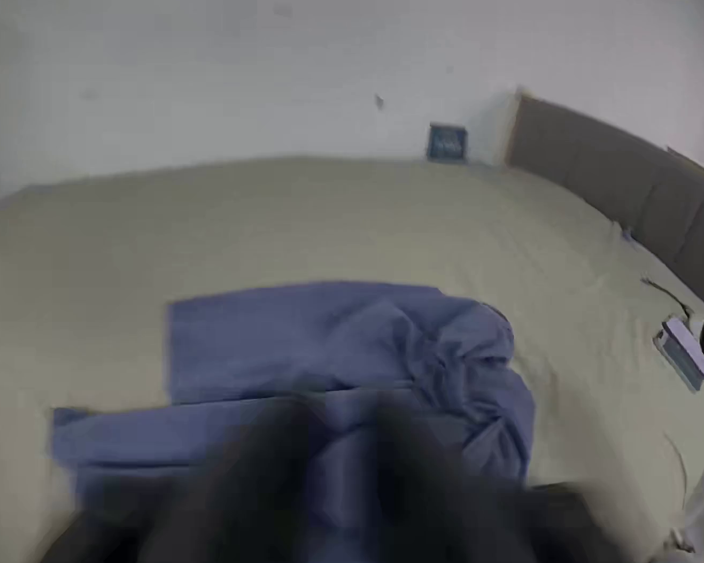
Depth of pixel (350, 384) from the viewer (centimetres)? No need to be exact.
28
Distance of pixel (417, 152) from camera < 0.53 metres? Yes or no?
no
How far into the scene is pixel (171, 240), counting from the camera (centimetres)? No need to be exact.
46
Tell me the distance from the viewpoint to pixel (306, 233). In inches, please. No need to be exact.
20
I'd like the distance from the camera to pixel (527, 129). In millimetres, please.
958
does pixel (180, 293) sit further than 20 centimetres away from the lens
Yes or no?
yes
